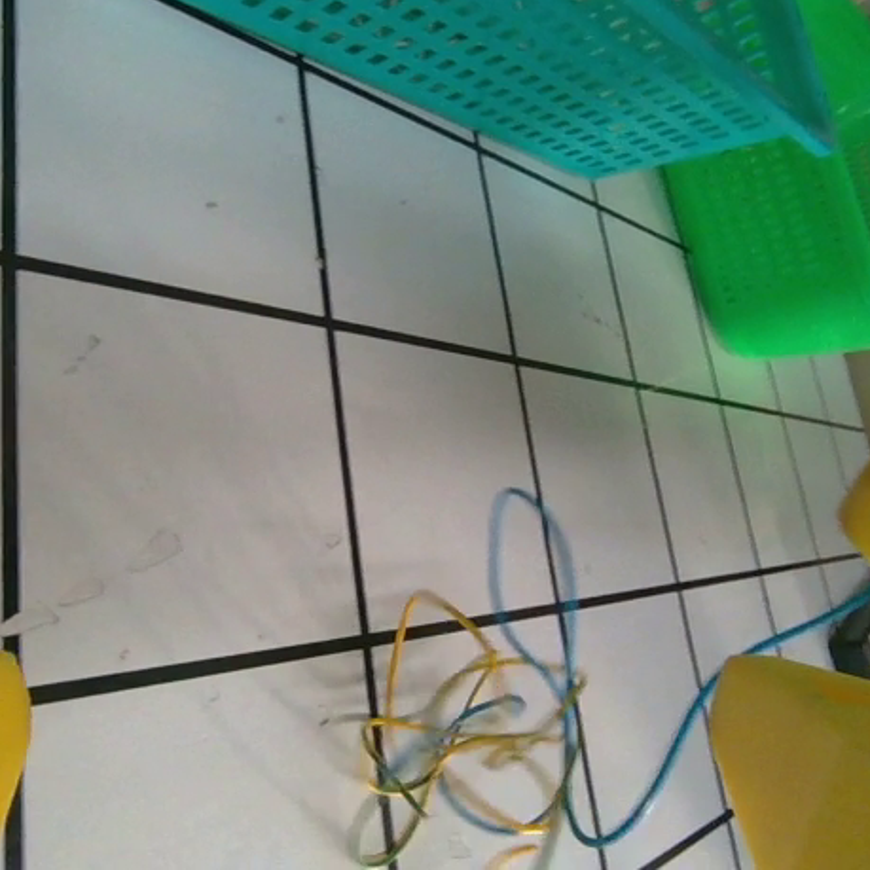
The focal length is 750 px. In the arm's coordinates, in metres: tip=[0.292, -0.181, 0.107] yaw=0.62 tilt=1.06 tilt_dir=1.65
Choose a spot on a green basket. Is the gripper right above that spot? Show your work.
Green basket: at (834, 253)
Going straight down, the gripper lands at: (60, 701)
Error right in the image ≈ 0.329 m
Error up in the image ≈ 0.220 m
Image right, in the arm's axes = (cos(yaw), sin(yaw)) = (cos(0.62), sin(0.62)) = (0.814, 0.581)
Image up, in the arm's axes = (-sin(yaw), cos(yaw)) = (-0.581, 0.814)
Move = error right * image right + error up * image up = 0.329 * (0.814, 0.581) + 0.220 * (-0.581, 0.814) = (0.140, 0.370) m
Target = tip + move = (0.292, -0.181) + (0.140, 0.370) = (0.432, 0.189) m
Length of the move = sqrt(0.140^2 + 0.370^2) = 0.396 m
Lined up (within 0.02 m)? 0.396 >= 0.02, so no
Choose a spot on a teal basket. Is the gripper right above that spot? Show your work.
Teal basket: at (601, 65)
Going straight down, the gripper lands at: (60, 701)
Error right in the image ≈ 0.132 m
Error up in the image ≈ 0.216 m
Image right, in the arm's axes = (cos(yaw), sin(yaw)) = (cos(0.62), sin(0.62)) = (0.814, 0.581)
Image up, in the arm's axes = (-sin(yaw), cos(yaw)) = (-0.581, 0.814)
Move = error right * image right + error up * image up = 0.132 * (0.814, 0.581) + 0.216 * (-0.581, 0.814) = (-0.018, 0.253) m
Target = tip + move = (0.292, -0.181) + (-0.018, 0.253) = (0.274, 0.072) m
Length of the move = sqrt((-0.018)^2 + 0.253^2) = 0.254 m
Lined up (within 0.02 m)? 0.254 >= 0.02, so no
